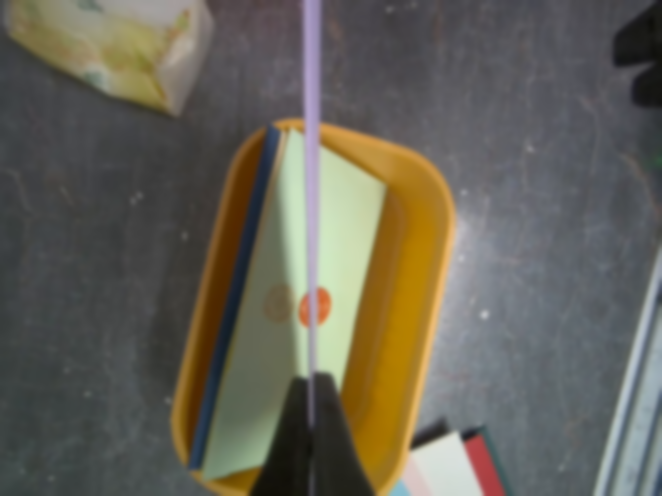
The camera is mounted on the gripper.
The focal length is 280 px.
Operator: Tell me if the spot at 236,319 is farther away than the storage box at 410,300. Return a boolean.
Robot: false
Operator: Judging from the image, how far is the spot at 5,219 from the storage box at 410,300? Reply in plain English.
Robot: The distance is about 0.342m.
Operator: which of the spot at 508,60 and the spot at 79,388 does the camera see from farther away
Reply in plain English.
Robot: The spot at 508,60 is further away.
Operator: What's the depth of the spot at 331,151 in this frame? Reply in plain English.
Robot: 0.206m.
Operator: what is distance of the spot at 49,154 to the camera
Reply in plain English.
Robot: About 0.221m from the camera.
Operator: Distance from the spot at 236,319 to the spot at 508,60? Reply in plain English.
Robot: 0.333m or so.
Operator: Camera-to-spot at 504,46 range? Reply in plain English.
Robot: Close to 0.278m.
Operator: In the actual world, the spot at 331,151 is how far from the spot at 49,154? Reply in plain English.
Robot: Around 0.246m.
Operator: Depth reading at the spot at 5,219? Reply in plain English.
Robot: 0.217m.
